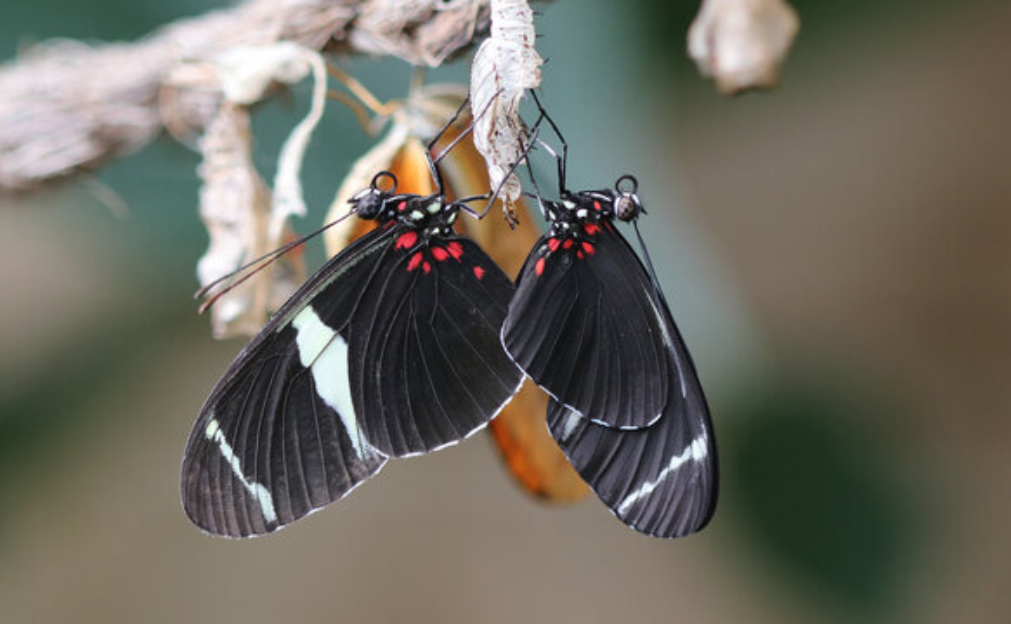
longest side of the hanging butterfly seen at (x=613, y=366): 4.4 cm.
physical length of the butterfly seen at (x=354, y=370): 4.5 cm.
